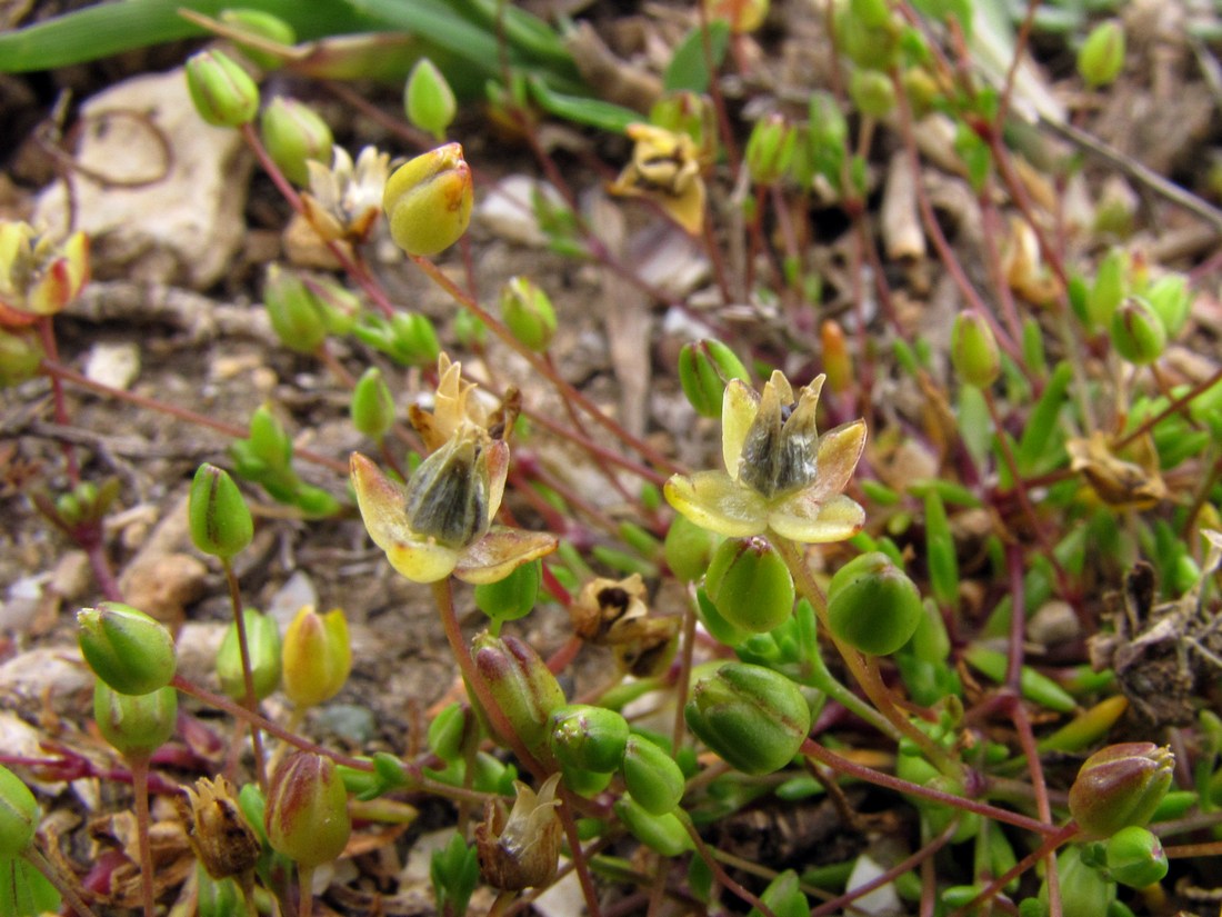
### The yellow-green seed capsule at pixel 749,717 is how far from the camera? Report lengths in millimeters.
35mm

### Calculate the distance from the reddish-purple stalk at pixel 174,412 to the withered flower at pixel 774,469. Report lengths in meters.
0.022m

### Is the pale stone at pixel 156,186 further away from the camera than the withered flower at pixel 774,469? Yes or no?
Yes

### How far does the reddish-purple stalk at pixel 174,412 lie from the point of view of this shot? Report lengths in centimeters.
4.8cm

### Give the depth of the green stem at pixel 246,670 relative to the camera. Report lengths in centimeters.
4.0cm

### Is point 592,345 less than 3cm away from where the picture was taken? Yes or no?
No

